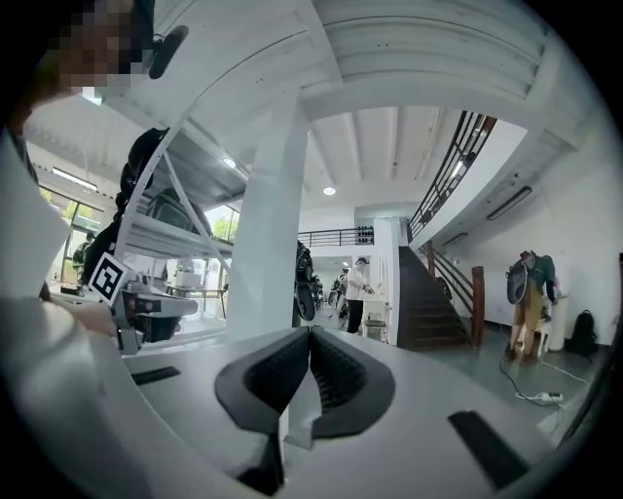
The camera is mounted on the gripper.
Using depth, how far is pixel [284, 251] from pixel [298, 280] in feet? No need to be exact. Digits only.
4
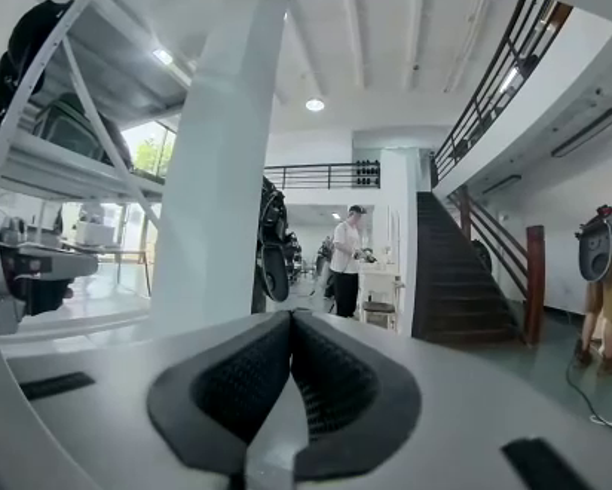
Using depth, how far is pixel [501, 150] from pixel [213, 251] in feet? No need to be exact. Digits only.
13
